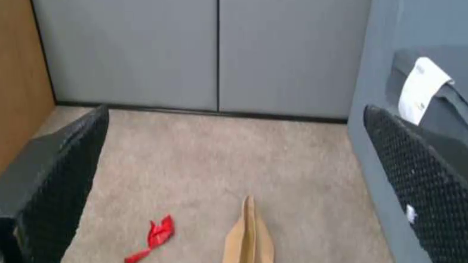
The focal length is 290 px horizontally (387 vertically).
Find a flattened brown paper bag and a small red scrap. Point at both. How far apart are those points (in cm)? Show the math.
Flattened brown paper bag: at (248, 256), depth ≈ 54.6 cm
Small red scrap: at (153, 238), depth ≈ 59.0 cm
Gap across the image ≈ 18.8 cm
Depth gap = 59.0 - 54.6 = 4.4 cm
Distance = sqrt(gap across the image^2 + depth gap^2) = sqrt(18.8^2 + 4.4^2) = 19.3 cm
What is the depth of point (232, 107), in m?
0.920
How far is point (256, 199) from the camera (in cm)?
67.2
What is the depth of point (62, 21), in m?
0.845
